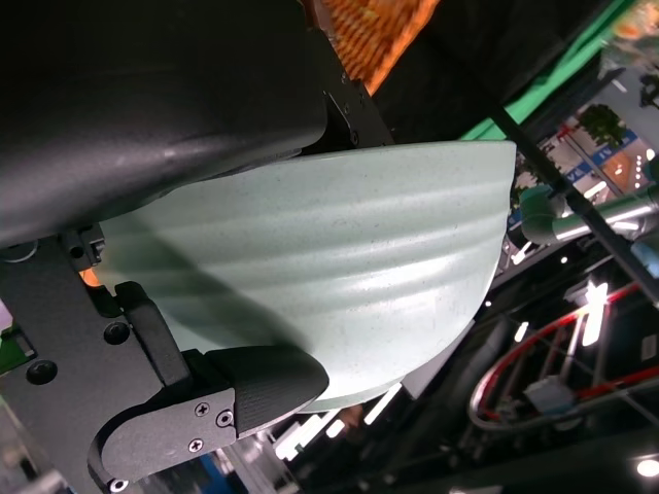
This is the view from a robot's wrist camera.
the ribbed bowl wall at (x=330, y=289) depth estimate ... 10.0 cm
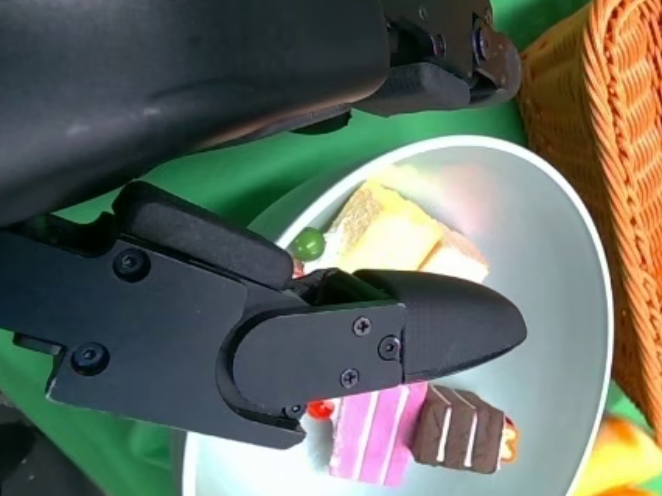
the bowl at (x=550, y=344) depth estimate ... 25.8 cm
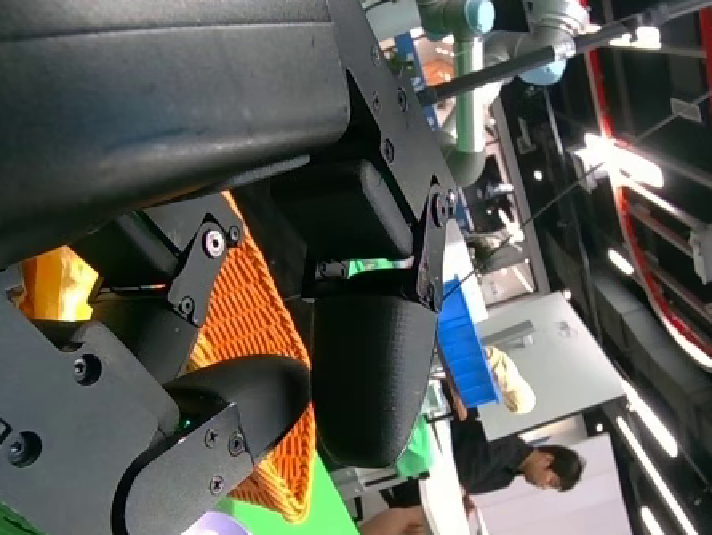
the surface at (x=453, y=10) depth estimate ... 146.4 cm
